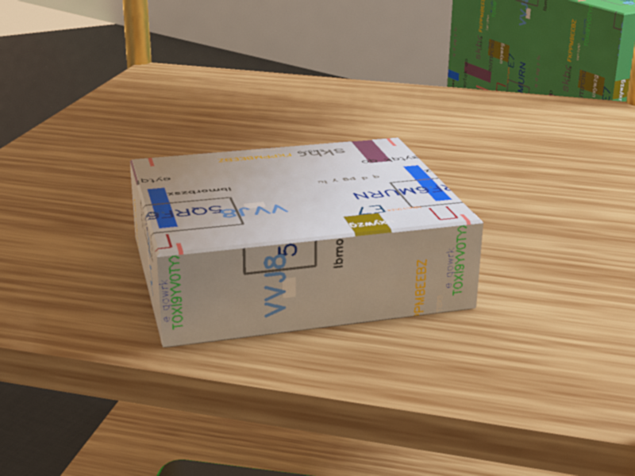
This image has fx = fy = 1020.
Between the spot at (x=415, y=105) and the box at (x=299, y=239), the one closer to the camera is the box at (x=299, y=239).
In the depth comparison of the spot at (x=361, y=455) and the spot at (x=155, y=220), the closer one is the spot at (x=155, y=220).
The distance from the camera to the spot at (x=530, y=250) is 34.6 cm.
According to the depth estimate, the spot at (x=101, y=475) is 52.3 cm from the camera.
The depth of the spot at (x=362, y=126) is 46.2 cm.
